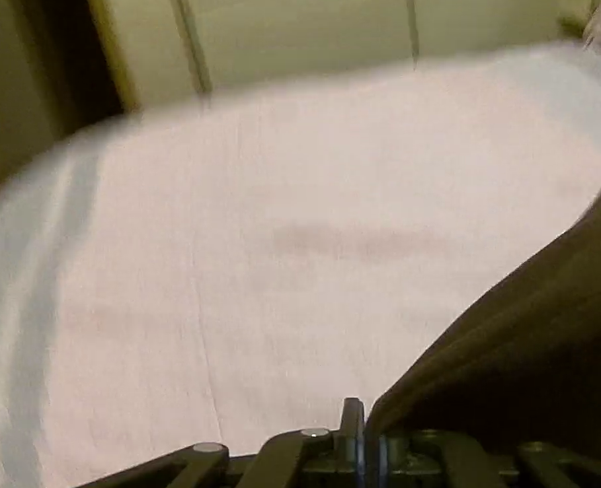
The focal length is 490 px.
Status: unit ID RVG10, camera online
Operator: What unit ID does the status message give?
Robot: The unit ID is RVG10.
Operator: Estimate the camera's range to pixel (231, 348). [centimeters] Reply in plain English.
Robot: 50.8 cm or so.
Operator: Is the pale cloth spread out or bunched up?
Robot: Spread out
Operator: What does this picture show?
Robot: A pale pink cloth is spread over a wide surface, with dark gripper parts at the bottom and a dark brown fabric-like item at the lower right.
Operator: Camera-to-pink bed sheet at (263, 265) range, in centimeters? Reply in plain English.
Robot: About 60.0 cm from the camera.
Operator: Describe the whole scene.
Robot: A light pink cloth with greyish stripes near its left side covers most of the view, and it has a faint darker smudge near the middle. Dark gripper parts reach in from the bottom, next to something dark brown that looks like fabric. Behind the cloth are pale panels with dark vertical gaps between them.
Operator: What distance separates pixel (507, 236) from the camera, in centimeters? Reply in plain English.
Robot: 54.5 cm or so.
